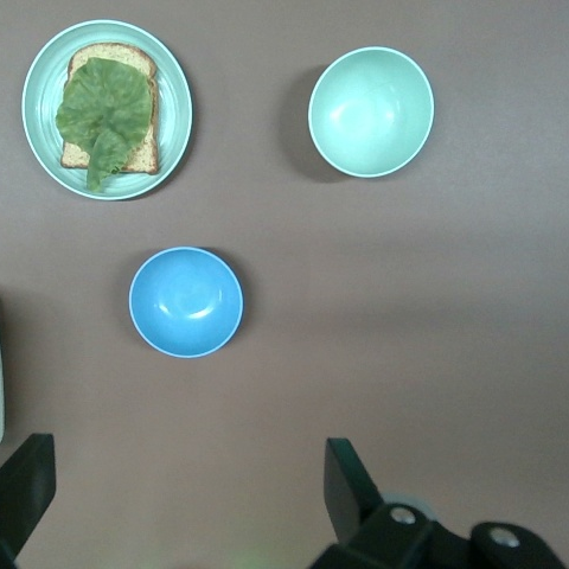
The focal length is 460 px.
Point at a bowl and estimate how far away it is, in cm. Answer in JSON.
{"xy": [372, 101], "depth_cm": 52.8}
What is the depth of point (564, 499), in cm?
64.0
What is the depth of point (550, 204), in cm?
56.1
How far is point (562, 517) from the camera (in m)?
0.65
